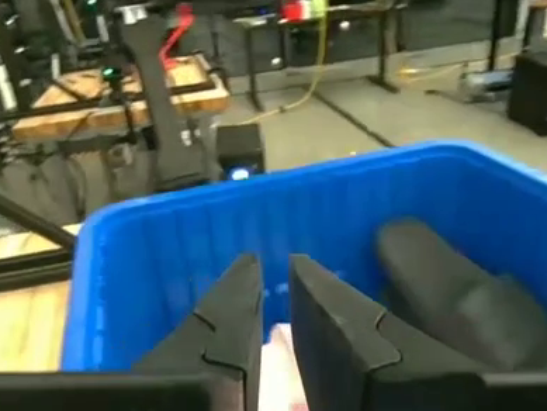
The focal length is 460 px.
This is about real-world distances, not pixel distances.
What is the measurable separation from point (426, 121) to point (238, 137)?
6.700ft

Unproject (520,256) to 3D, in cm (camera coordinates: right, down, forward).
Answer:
(24.9, 5.1, 48.0)

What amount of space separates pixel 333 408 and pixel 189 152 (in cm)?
62.3

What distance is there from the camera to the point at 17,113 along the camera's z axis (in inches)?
67.29

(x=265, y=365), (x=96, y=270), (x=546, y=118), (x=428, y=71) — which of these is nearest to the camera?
(x=96, y=270)

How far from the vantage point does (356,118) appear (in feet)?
13.044

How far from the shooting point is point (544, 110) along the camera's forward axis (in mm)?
3230

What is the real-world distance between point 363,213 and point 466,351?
184 mm

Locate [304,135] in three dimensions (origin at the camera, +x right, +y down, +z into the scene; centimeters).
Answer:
(24.3, -56.5, 371.9)

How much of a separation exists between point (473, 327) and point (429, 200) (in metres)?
0.179

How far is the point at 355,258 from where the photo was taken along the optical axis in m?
0.569

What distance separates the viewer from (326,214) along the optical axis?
536 millimetres

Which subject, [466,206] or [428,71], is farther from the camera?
[428,71]

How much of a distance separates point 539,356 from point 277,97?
4.582 meters

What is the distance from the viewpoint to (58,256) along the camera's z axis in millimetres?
748

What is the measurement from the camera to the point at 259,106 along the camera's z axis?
14.814 ft

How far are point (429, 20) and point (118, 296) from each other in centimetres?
587.7

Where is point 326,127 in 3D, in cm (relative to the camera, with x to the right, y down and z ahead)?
(43.9, -65.4, 385.2)

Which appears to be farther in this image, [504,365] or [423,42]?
[423,42]

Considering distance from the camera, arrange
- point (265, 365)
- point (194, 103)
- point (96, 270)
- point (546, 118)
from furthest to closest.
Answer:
point (546, 118), point (194, 103), point (265, 365), point (96, 270)

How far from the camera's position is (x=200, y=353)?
0.062 m

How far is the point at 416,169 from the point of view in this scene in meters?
0.548

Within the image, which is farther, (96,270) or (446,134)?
(446,134)
